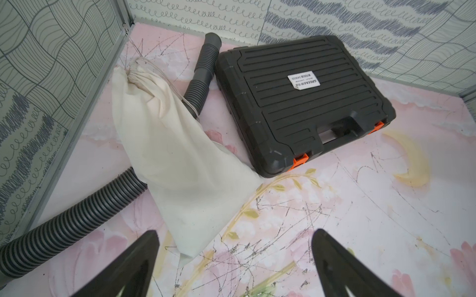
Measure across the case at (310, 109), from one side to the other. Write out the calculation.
Real size ≈ 26.7 cm
Edges: (281, 42), (329, 151)
Size in pixels = sqrt((329 - 281)^2 + (151 - 42)^2) = 119 px
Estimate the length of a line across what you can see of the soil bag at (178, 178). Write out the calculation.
Real size ≈ 23.7 cm
Edges: (111, 111), (225, 225)
Size in pixels = sqrt((225 - 111)^2 + (225 - 111)^2) = 161 px
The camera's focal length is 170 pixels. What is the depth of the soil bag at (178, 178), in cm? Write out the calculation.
Depth = focal length * real size / size in pixels = 170 * 23.7 / 161 = 25.0 cm
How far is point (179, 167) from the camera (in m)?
0.231
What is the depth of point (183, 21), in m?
0.492
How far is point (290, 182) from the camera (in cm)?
36.0
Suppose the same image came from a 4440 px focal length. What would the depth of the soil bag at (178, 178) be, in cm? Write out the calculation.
Depth = focal length * real size / size in pixels = 4440 * 23.7 / 161 = 653.6 cm
